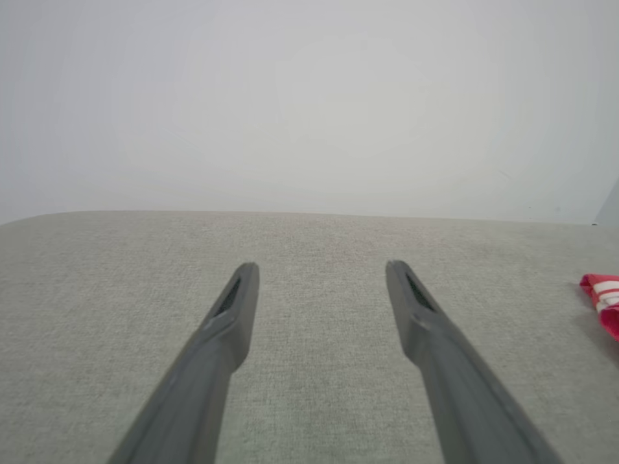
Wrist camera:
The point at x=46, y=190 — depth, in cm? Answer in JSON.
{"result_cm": 52.3}
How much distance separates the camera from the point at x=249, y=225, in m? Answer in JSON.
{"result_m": 0.377}
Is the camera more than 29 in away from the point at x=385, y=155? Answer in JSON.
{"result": false}
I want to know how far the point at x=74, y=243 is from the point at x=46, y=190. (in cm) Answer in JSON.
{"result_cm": 27.2}
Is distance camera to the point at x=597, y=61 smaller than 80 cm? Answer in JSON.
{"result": true}
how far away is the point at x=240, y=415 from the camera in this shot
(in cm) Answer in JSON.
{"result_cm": 18.3}
